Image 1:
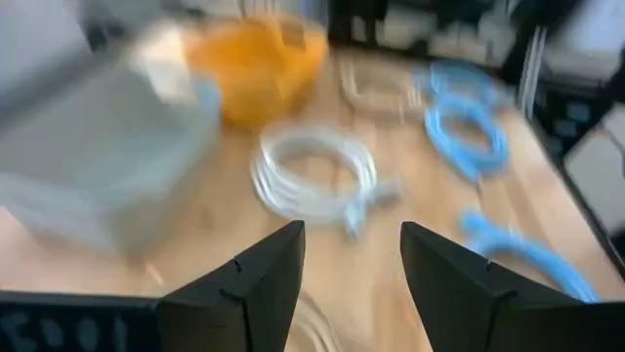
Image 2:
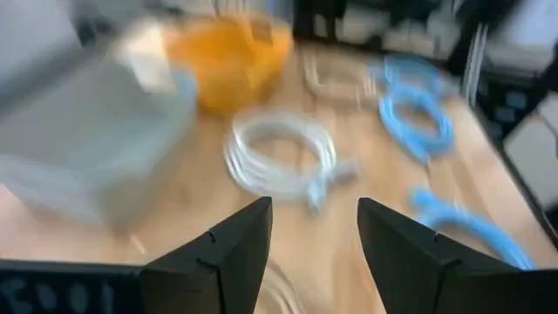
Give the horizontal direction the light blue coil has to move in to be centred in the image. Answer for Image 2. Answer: Left
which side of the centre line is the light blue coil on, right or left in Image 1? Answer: Right
